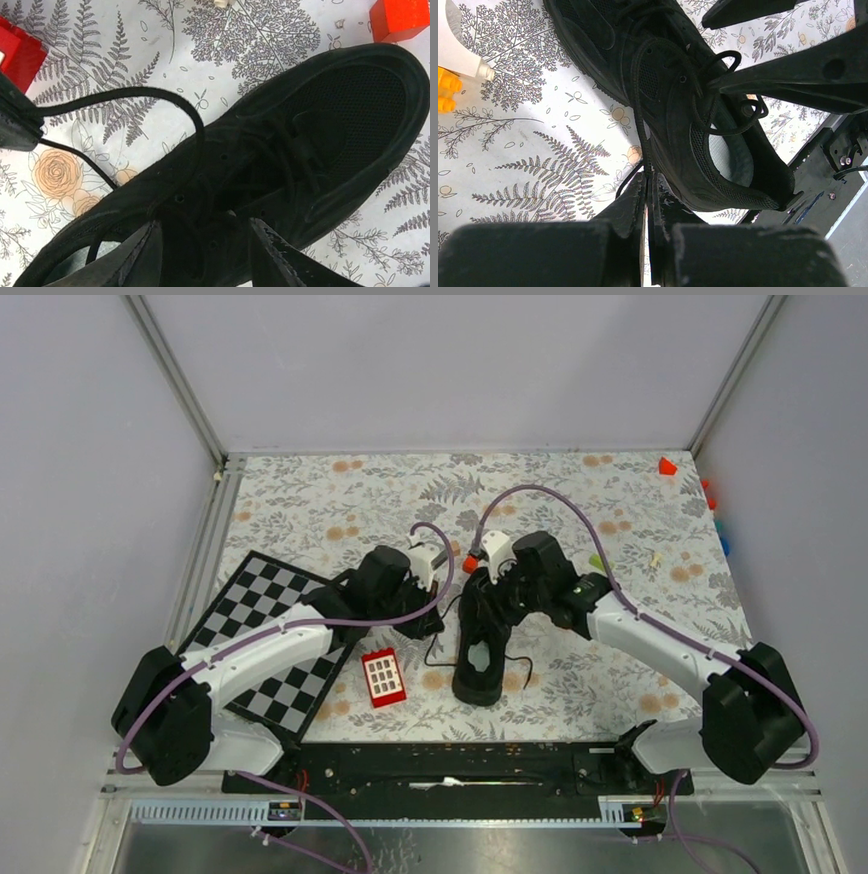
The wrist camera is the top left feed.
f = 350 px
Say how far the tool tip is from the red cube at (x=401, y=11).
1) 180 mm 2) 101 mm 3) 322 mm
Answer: 1) 180 mm
